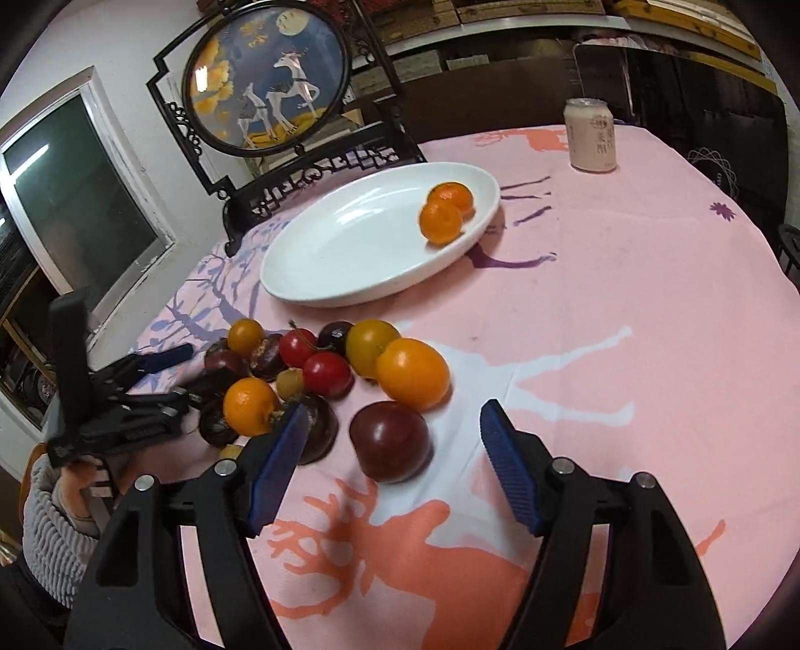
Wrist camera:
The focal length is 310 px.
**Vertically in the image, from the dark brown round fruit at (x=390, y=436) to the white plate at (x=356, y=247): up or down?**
up

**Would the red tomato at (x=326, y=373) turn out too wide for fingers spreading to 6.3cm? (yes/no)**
no

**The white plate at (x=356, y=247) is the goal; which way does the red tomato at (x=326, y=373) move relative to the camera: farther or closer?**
farther

